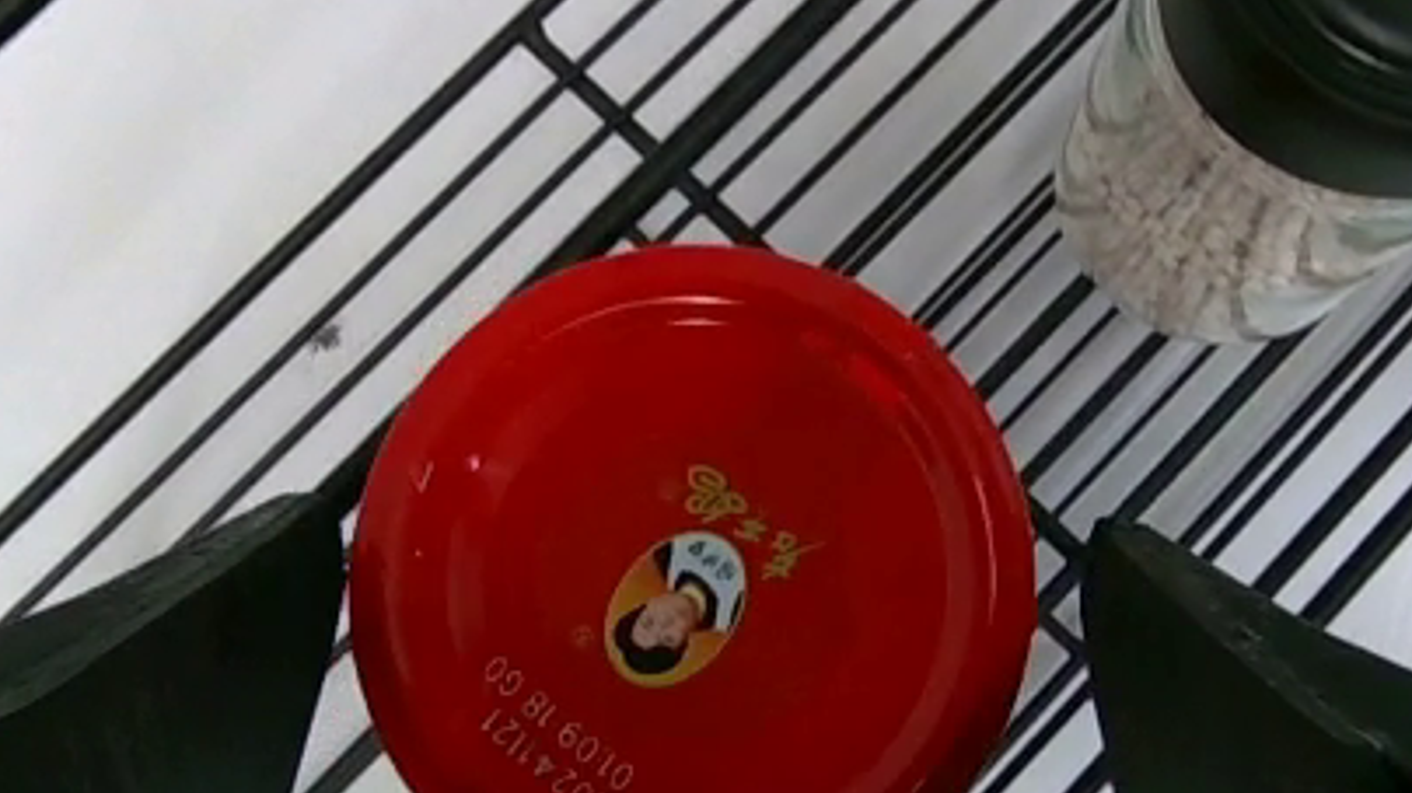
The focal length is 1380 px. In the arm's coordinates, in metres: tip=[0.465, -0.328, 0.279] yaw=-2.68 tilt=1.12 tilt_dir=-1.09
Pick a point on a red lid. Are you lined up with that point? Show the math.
Red lid: pixel (693, 602)
Where the gripper would land, going straight down: (702, 540)
Gap right in the picture ≈ 0.000 m
Gap up in the picture ≈ -0.008 m
Picture right, in the arm's axes = (cos(yaw), sin(yaw)) = (cos(-2.68), sin(-2.68)) = (-0.895, -0.445)
Picture up, in the arm's axes = (-sin(yaw), cos(yaw)) = (0.445, -0.895)
Move = gap right · picture right + gap up · picture up = 0.000 · (-0.895, -0.445) + (-0.008) · (0.445, -0.895) = (-0.004, 0.007) m
Target = tip + move = (0.465, -0.328) + (-0.004, 0.007) = (0.461, -0.321) m
Length of the move = √((-0.004)² + 0.007²) = 0.008 m
Lined up (within 0.02 m)? 0.008 < 0.02, so yes
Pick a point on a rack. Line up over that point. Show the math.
Rack: pixel (910, 15)
Where the gripper would land, going straight down: (702, 540)
Gap right in the picture ≈ 0.039 m
Gap up in the picture ≈ 0.195 m
Picture right, in the arm's axes = (cos(yaw), sin(yaw)) = (cos(-2.68), sin(-2.68)) = (-0.895, -0.445)
Picture up, in the arm's axes = (-sin(yaw), cos(yaw)) = (0.445, -0.895)
Move = gap right · picture right + gap up · picture up = 0.039 · (-0.895, -0.445) + 0.195 · (0.445, -0.895) = (0.052, -0.192) m
Target = tip + move = (0.465, -0.328) + (0.052, -0.192) = (0.517, -0.520) m
Length of the move = √(0.052² + (-0.192)²) = 0.199 m
Already lined up (within 0.02 m)? 0.199 ≥ 0.02, so no
